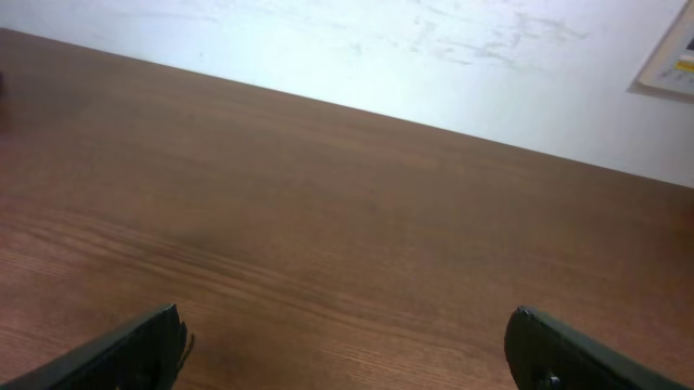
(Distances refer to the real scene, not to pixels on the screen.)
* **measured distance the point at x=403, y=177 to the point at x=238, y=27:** 0.368 meters
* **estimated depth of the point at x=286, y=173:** 0.423 meters
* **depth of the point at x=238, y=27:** 0.568 meters
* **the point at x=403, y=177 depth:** 0.463 meters
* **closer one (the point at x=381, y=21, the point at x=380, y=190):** the point at x=380, y=190
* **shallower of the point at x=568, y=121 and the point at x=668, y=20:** the point at x=668, y=20
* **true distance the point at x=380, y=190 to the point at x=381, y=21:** 0.274 meters
